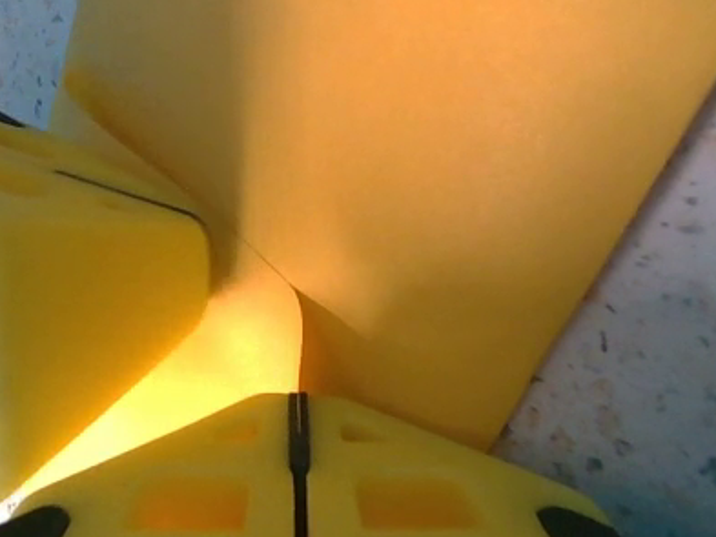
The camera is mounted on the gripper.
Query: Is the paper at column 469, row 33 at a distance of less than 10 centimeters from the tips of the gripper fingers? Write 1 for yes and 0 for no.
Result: 1
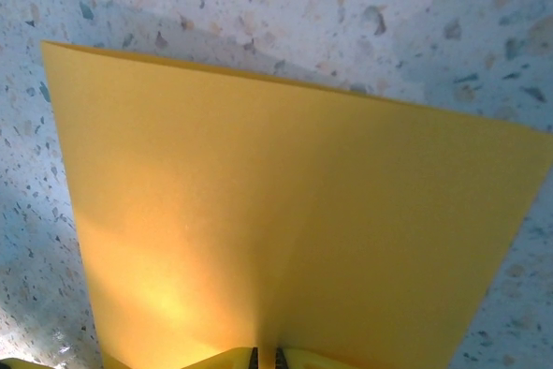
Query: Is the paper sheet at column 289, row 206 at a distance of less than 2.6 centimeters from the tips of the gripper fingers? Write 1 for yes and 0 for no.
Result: 0
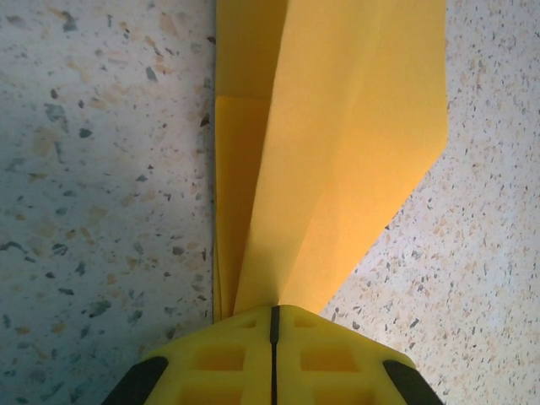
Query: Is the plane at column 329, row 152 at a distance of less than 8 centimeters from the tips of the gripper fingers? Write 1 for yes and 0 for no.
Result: 1
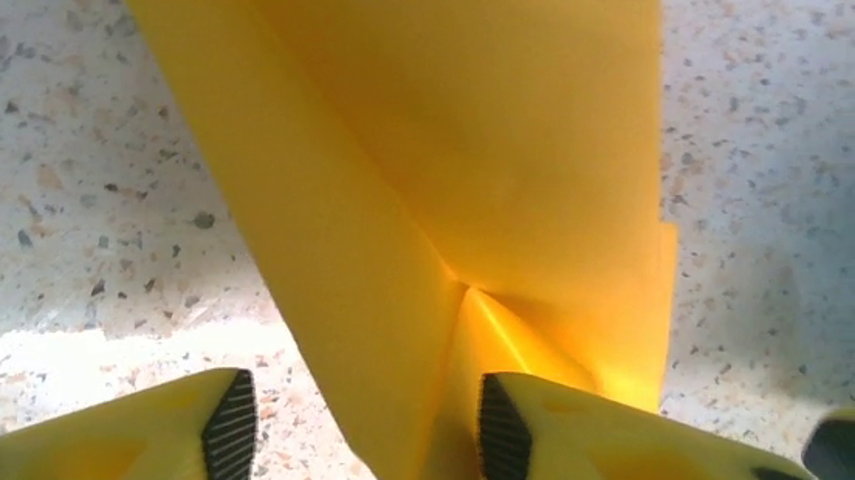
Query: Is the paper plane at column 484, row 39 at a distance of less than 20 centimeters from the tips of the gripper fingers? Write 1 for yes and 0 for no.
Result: 1
